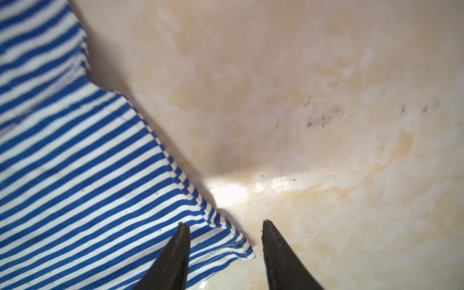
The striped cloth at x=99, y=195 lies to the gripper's left.
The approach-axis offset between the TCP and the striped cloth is 31 mm.
